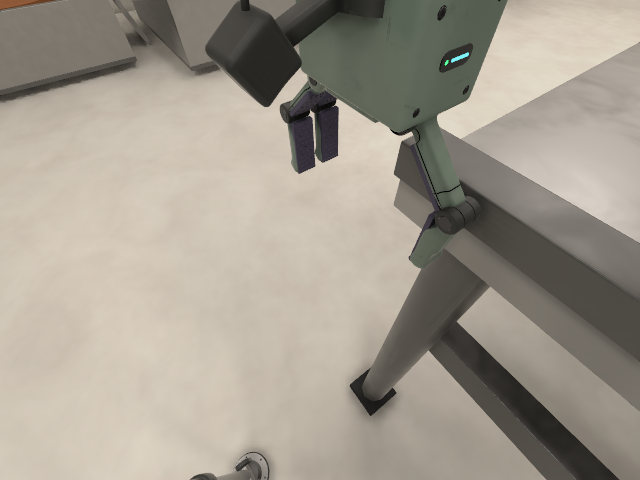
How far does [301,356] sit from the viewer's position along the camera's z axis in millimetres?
959

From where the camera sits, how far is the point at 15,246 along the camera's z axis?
1252mm

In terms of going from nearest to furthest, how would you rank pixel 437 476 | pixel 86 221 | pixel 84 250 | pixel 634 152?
pixel 634 152, pixel 437 476, pixel 84 250, pixel 86 221

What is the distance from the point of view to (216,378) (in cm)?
92.3

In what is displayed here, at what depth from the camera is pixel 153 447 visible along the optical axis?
817 millimetres

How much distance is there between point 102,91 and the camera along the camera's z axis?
2075mm

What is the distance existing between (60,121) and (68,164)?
514 mm

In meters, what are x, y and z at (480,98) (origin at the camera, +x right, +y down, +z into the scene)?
(1.071, -0.944, 1.930)

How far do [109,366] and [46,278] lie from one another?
520 mm

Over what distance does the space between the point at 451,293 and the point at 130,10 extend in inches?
174.22

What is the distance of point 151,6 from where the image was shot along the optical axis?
2.205 metres

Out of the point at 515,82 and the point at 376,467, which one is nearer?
the point at 376,467

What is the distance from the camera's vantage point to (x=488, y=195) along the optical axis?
16.4 cm

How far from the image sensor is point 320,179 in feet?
4.845

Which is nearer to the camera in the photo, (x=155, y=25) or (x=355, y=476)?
(x=355, y=476)

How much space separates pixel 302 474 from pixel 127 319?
2.564 feet

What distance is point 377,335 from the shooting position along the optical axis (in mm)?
996

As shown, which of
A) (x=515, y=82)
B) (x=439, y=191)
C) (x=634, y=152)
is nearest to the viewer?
(x=439, y=191)

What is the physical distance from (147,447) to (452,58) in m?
1.104

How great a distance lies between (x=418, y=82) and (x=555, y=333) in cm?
17.4

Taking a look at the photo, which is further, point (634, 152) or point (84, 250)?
point (84, 250)

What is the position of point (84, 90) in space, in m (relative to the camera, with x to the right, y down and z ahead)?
(-1.700, -1.079, 2.088)

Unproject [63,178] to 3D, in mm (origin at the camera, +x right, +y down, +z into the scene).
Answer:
(-1343, -322, 1515)
